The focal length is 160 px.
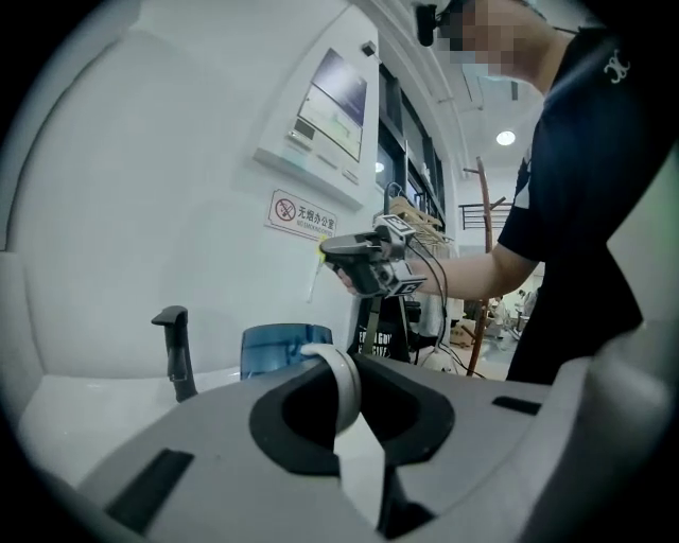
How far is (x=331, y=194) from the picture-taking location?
1.754ft

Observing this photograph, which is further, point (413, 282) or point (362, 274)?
point (362, 274)

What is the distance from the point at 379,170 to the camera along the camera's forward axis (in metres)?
1.433

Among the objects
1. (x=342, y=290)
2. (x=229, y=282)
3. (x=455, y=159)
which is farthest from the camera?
(x=455, y=159)

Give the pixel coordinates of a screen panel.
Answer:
[331, 111]

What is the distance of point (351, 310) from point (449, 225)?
3709 millimetres

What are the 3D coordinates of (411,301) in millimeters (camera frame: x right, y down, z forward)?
(400, 162, 886)

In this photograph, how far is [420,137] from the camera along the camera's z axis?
2416 millimetres

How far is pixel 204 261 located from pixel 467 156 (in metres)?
4.787

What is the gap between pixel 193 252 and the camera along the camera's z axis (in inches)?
10.50

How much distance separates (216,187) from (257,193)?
10.2 centimetres

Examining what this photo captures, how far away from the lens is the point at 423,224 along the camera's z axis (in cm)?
78.3

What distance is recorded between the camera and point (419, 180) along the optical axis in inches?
78.80

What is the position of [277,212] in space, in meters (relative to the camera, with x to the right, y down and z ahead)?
(-0.179, -0.169, 0.407)

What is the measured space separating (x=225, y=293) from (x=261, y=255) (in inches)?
5.08

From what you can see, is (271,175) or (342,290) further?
(342,290)

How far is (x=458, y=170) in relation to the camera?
10.148 feet

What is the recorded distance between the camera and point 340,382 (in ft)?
0.276
